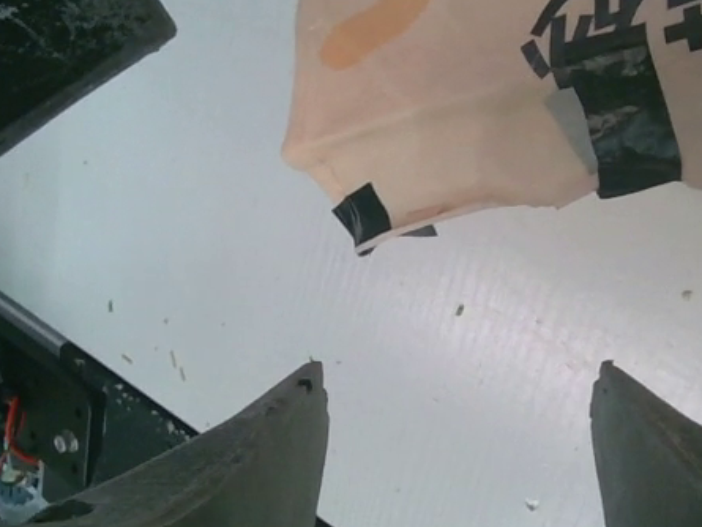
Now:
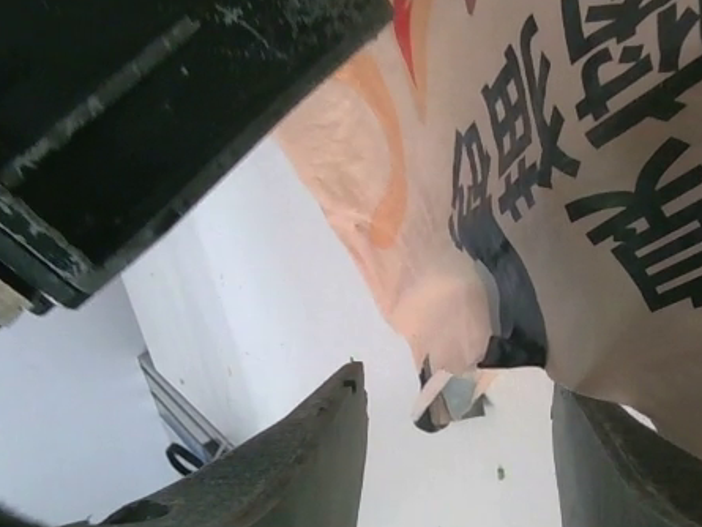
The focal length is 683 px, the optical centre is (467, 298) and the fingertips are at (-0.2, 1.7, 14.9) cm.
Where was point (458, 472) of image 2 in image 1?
[395, 306]
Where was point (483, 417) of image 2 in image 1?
[435, 239]
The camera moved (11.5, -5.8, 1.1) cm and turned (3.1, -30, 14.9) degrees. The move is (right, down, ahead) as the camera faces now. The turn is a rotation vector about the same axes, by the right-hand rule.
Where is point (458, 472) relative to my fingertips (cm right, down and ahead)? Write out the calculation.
Same point in image 1: (395, 306)
Lens distortion: small
Without the rotation = (395, 306) rotated by (-3.1, 30, -14.9) degrees = (777, 316)
Parallax in x = 777 - 458 = 319 px
Pixels from centre = 777 - 467 = 310 px
Depth = (focal length * move right - pixels from centre * move ahead) / parallax = (683 * 11.5 - 310 * 1.1) / 319 = (7854.5 - 341) / 319 = 7513.5 / 319 = 23.6 cm
Right of the camera = (x - centre x) * depth / focal length = (458 - 467) * 23.6 / 683 = -0.3 cm
Down from the camera = (y - centre y) * depth / focal length = (472 - 298) * 23.6 / 683 = 6.0 cm
From the fingertips = (right, down, depth) - fingertips = (-0.3, 6.0, 23.6) - (-0.2, 1.7, 14.9) = (-0.1, 4.3, 8.7) cm
Between the fingers? no
